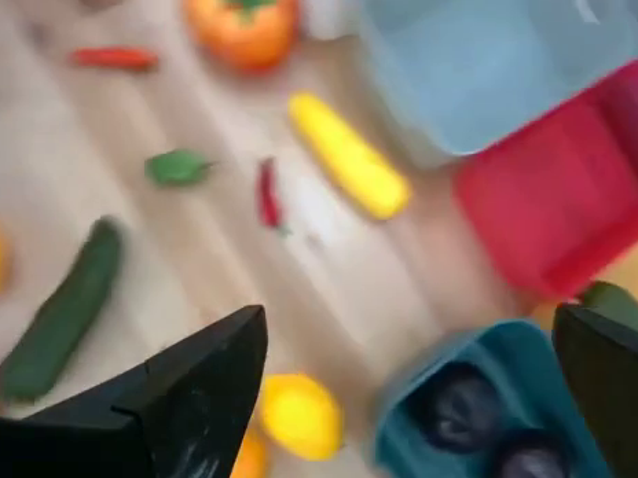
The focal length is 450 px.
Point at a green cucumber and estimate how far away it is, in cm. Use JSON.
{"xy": [29, 370], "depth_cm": 27.9}
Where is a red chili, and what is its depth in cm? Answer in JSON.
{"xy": [114, 57], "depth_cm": 32.7}
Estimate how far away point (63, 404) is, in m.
0.062
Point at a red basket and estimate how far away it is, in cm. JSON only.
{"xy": [571, 190], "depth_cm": 40.7}
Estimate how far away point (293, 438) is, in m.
0.300
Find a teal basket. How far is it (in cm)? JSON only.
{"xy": [509, 350], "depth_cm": 35.3}
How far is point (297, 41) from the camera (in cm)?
36.8
